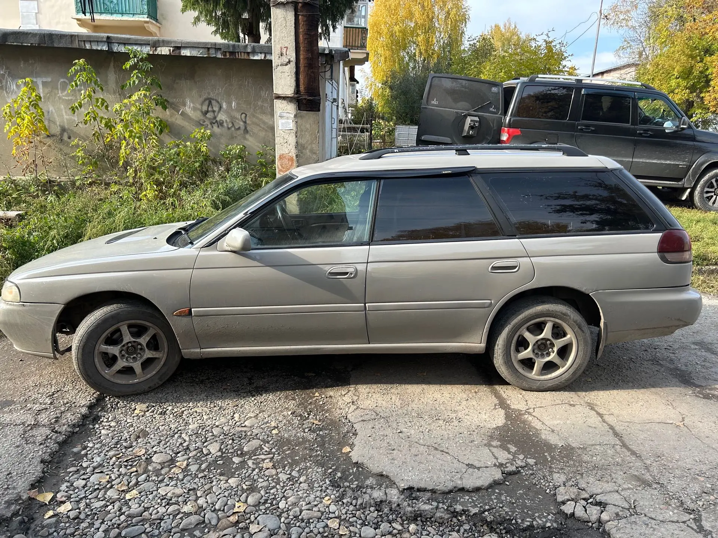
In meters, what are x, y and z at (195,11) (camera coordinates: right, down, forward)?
(-4.55, -7.20, 14.44)

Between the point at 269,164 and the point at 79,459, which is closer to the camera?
the point at 79,459

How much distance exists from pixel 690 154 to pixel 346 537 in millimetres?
10187

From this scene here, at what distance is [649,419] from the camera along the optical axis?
3486 mm

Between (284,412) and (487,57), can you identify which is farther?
(487,57)

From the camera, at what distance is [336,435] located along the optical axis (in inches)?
128

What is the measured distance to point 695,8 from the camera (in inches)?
570

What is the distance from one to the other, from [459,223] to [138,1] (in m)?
20.7

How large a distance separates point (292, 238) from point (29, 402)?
2.17 metres

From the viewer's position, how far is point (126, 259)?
3.56m

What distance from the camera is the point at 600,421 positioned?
3441 mm

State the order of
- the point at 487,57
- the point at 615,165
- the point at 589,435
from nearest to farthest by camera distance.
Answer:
the point at 589,435 < the point at 615,165 < the point at 487,57

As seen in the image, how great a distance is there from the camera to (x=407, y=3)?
3134 centimetres

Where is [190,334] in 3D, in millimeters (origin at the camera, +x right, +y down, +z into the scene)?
(-1180, 461, 3635)

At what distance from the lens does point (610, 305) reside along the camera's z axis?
369cm

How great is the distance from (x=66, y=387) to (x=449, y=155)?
3357mm

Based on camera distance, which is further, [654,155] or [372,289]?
[654,155]

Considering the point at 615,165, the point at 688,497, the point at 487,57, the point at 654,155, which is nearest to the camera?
the point at 688,497

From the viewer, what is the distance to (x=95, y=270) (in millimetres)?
3551

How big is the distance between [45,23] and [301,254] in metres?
22.9

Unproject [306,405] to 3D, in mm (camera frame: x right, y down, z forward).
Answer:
(-365, 955, 3627)

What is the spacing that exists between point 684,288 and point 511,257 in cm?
132

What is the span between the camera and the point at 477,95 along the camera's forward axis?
33.9ft
